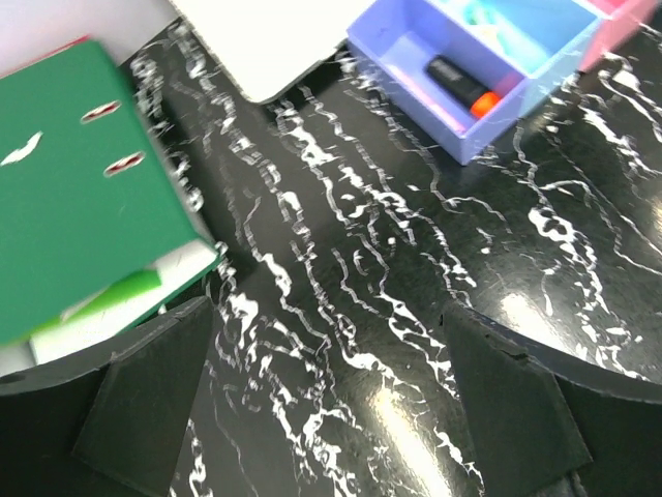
(1) closer to camera: the point at (532, 449) or the orange-tipped highlighter located at (460, 84)?
Solution: point at (532, 449)
(2) closer to camera: the point at (362, 252) or the point at (627, 415)?
Solution: point at (627, 415)
(3) closer to camera: the point at (492, 378) or the point at (607, 109)?
Solution: point at (492, 378)
(4) depth of the point at (246, 346)
Use centimeters. Roughly is fine. Number only.
Solution: 43
